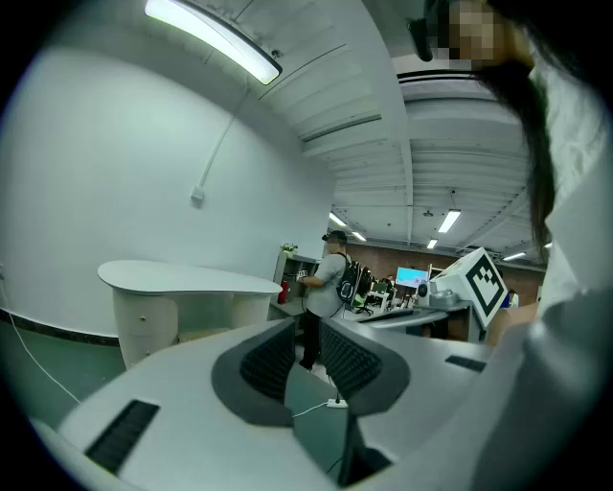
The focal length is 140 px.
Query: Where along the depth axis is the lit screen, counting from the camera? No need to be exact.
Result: 434 centimetres
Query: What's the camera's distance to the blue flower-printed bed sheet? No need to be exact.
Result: I can't tell, because I don't see any blue flower-printed bed sheet.
